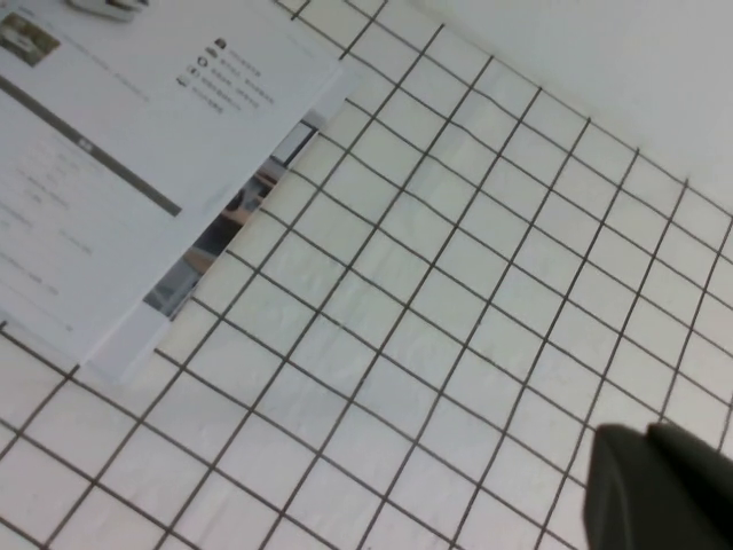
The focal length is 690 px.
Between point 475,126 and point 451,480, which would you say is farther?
point 475,126

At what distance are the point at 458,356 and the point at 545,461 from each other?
8.4 cm

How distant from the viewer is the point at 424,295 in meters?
0.460

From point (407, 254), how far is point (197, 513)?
0.680 ft

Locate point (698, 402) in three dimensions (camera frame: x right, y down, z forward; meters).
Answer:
(0.230, 0.078, 0.484)

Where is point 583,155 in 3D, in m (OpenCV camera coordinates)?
(0.167, -0.103, 0.533)

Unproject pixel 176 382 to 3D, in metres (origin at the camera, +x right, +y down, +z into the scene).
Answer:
(-0.108, 0.053, 0.400)

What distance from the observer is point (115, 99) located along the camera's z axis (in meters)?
0.439

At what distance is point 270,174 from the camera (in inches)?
17.93

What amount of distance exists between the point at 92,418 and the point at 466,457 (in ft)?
0.716

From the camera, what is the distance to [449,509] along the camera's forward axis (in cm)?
41.3

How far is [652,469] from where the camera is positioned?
98mm

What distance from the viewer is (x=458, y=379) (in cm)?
44.4

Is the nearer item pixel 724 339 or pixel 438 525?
pixel 438 525

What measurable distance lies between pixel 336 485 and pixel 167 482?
93 mm

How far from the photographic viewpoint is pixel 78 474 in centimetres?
37.1

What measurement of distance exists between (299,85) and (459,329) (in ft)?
0.660

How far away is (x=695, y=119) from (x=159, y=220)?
37.6 centimetres

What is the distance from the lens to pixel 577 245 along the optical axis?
50.4cm

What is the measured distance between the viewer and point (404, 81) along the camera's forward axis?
0.514 meters
